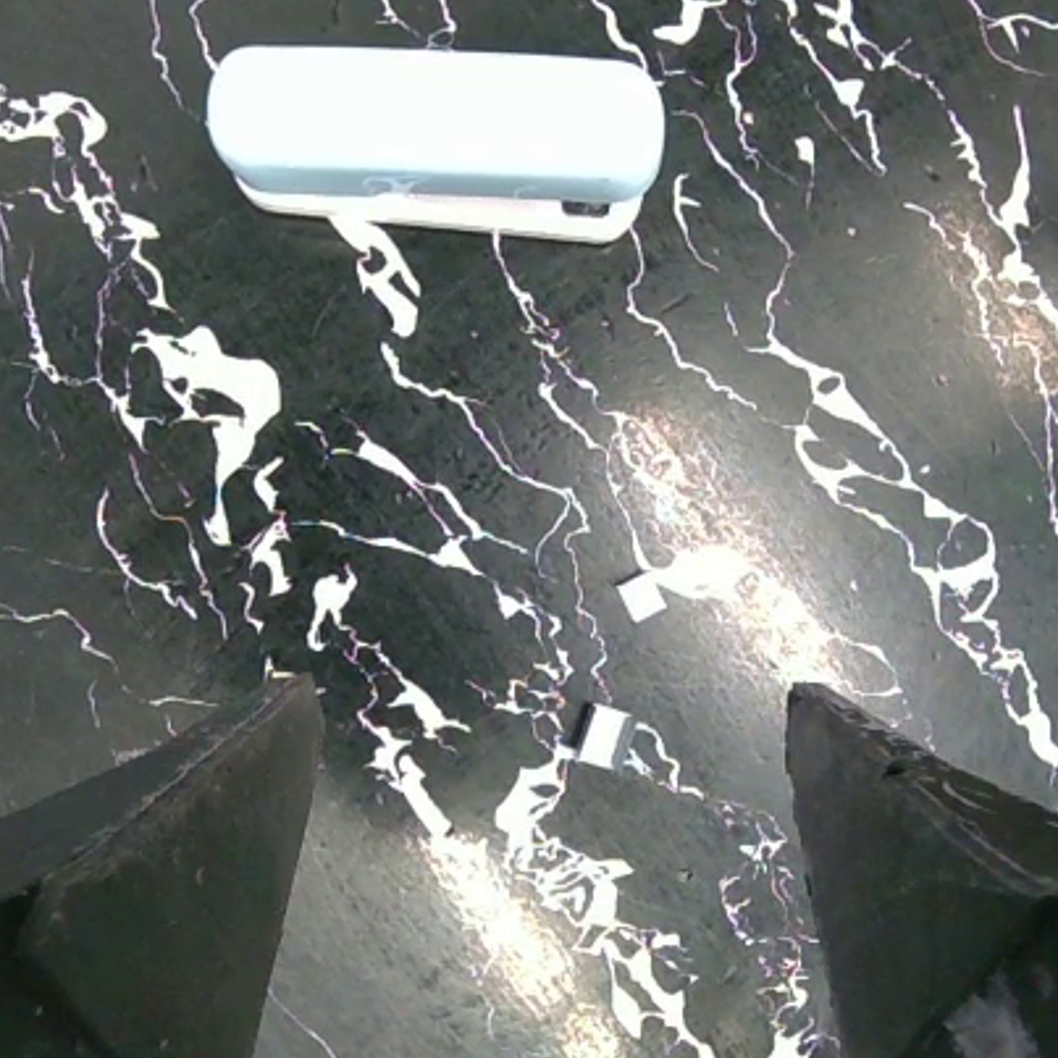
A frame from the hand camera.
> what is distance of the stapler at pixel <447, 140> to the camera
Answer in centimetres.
22.9
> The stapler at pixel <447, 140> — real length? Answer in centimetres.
10.3
